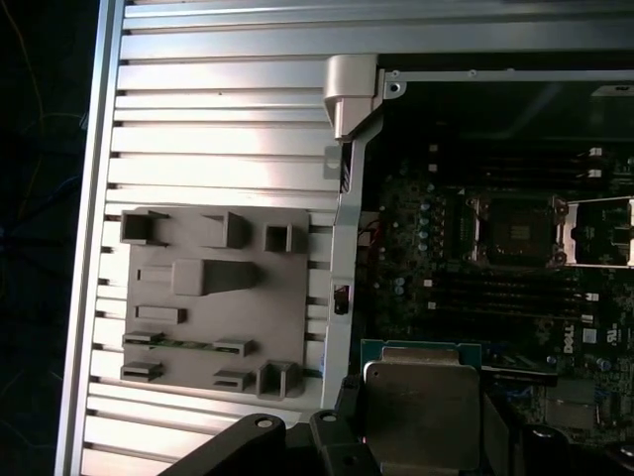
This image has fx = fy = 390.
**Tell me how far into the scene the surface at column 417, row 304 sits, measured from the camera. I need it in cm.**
~39.3 centimeters

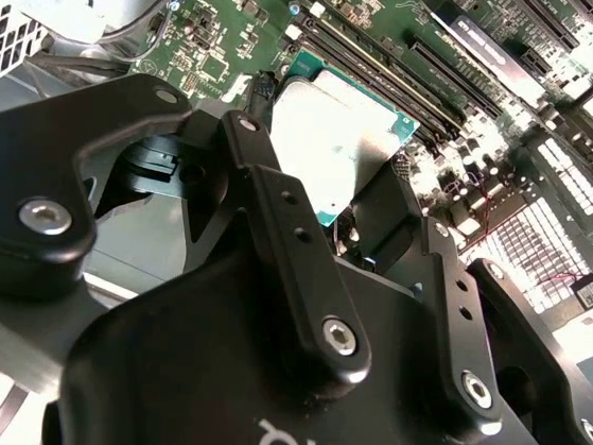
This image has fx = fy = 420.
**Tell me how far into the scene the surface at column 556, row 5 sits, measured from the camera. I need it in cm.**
~27.3 centimeters

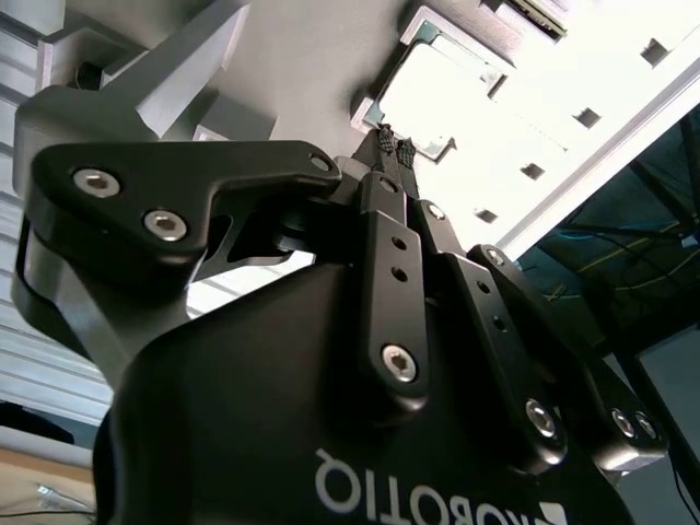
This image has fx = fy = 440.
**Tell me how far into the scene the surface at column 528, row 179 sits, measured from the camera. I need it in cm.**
~26.2 centimeters

